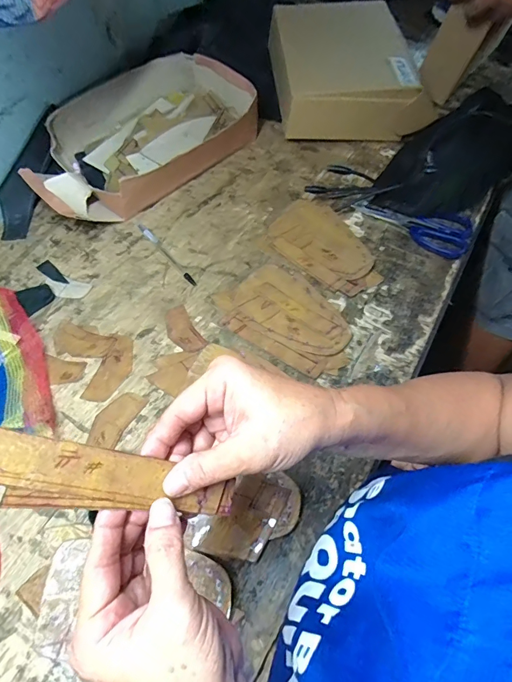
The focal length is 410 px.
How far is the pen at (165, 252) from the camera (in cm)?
57.3
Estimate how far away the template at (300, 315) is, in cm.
52.2
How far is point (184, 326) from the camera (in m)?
0.513
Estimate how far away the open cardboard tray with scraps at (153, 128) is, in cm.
63.9
